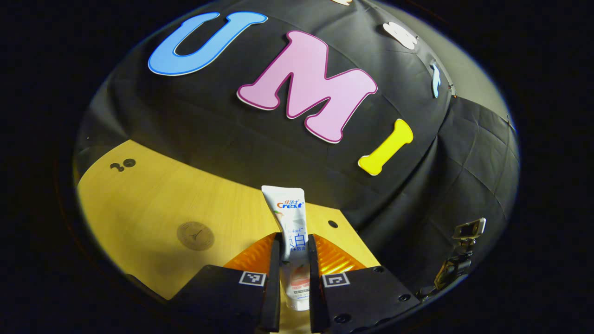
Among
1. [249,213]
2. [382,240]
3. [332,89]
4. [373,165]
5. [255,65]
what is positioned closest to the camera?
[255,65]

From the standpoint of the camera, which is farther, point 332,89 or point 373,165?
point 373,165

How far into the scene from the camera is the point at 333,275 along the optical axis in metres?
0.061

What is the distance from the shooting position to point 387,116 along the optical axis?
0.455 metres

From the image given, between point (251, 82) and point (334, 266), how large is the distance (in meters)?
0.432

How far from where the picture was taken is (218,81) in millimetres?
283

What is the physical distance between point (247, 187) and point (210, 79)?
18.01 inches

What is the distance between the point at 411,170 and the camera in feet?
2.165

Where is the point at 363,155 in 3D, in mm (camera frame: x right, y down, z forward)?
(260, -71, 543)

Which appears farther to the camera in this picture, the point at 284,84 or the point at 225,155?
the point at 225,155

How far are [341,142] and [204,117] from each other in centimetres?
45.0

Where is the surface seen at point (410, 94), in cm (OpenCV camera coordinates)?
(46.9, -35.8, 39.9)

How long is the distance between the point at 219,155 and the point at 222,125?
0.391 feet

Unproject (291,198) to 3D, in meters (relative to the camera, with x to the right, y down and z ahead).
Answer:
(-0.005, 0.028, 0.130)

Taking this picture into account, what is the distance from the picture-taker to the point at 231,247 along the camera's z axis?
0.958ft

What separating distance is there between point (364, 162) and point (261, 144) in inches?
15.99

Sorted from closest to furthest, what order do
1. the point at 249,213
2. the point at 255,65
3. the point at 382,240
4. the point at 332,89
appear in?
the point at 255,65 → the point at 332,89 → the point at 249,213 → the point at 382,240

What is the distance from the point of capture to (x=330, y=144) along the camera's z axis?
48.8 cm

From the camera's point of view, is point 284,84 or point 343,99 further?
point 343,99

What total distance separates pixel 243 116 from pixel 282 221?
1.180 feet

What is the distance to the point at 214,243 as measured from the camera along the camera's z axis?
10.68 inches

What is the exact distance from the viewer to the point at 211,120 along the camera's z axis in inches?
13.90

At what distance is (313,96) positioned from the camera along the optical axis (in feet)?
1.225
